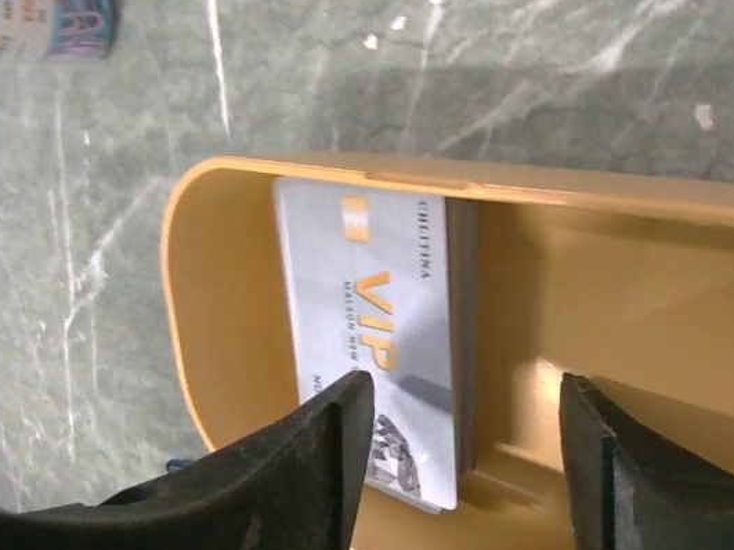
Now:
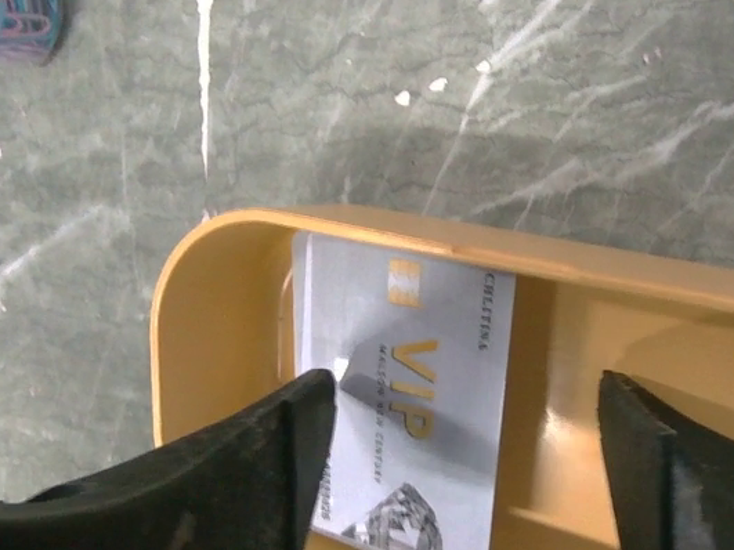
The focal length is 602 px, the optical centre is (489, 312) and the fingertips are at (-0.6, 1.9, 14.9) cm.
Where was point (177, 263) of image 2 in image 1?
[174, 215]
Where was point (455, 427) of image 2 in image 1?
[413, 357]
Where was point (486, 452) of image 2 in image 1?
[441, 381]
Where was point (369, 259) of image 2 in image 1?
[325, 198]
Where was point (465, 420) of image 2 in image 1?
[420, 350]
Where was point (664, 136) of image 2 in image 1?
[608, 42]
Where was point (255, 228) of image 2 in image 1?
[228, 176]
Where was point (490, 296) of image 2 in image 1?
[425, 223]
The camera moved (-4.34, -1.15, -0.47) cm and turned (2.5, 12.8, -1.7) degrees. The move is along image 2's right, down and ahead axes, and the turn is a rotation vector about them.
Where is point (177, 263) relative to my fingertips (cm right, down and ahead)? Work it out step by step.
In image 1: (174, 215)
Lens distortion: small
With the camera's turn undone = (174, 215) rotated by (-2.5, -12.8, 1.7) degrees = (-17, 215)
Shift in x = -17 − 177 = -194 px
Pixels from centre = -17 − 489 = -506 px
Depth = (focal length × move right − pixels from centre × move ahead) ÷ shift = (602 × (-4.34) − (-506) × (-0.47)) ÷ (-194) = (-2612.68 − 237.82) ÷ (-194) = -2850.5 ÷ (-194) = 14.7 cm
Right of the camera = (x − centre x) × depth ÷ focal length = (177 − 489) × 14.7 ÷ 602 = -7.6 cm
Down from the camera = (y − centre y) × depth ÷ focal length = (263 − 312) × 14.7 ÷ 602 = -1.2 cm
From the fingertips = (right, down, depth) − fingertips = (-7.6, -1.2, 14.7) − (-0.6, 1.9, 14.9) = (-7.0, -3.1, -0.2) cm
Would closing now pinch that exact spot? no
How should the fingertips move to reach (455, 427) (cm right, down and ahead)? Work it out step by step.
In image 1: (413, 357)
Lens distortion: small
With the camera's turn undone = (413, 357) rotated by (-2.5, -12.8, 1.7) degrees = (267, 382)
Shift in x = 267 − 455 = -188 px
Pixels from centre = 267 − 489 = -222 px
Depth = (focal length × move right − pixels from centre × move ahead) ÷ shift = (602 × (-4.34) − (-222) × (-0.47)) ÷ (-188) = (-2612.68 − 104.34) ÷ (-188) = -2717.02 ÷ (-188) = 14.5 cm
Right of the camera = (x − centre x) × depth ÷ focal length = (455 − 489) × 14.5 ÷ 602 = -0.8 cm
Down from the camera = (y − centre y) × depth ÷ focal length = (427 − 312) × 14.5 ÷ 602 = 2.8 cm
From the fingertips = (right, down, depth) − fingertips = (-0.8, 2.8, 14.5) − (-0.6, 1.9, 14.9) = (-0.2, 0.9, -0.4) cm
Would closing now pinch that exact spot? yes
